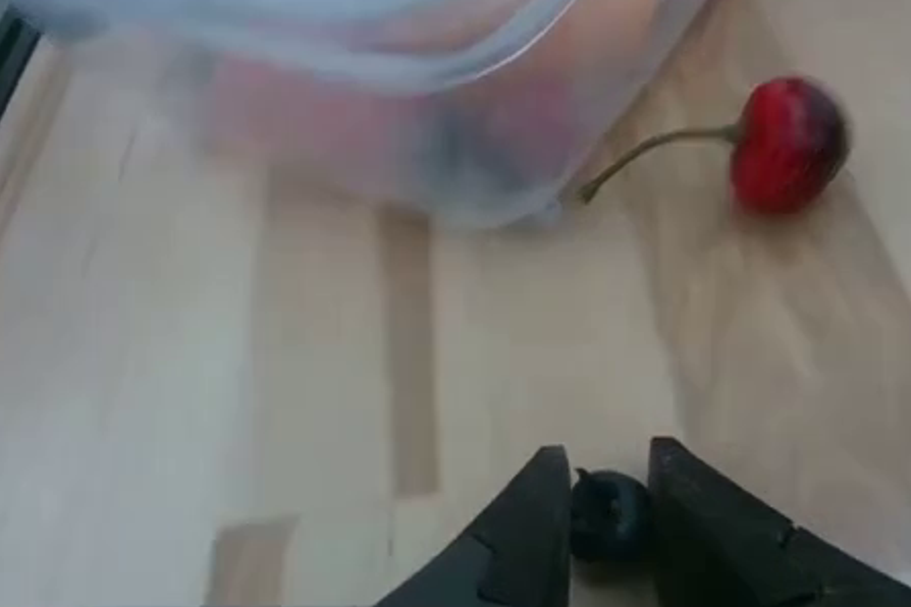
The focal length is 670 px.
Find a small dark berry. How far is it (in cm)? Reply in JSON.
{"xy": [608, 516], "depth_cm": 9.0}
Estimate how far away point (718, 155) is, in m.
0.123
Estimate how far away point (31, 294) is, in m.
0.139
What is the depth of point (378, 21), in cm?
13.6
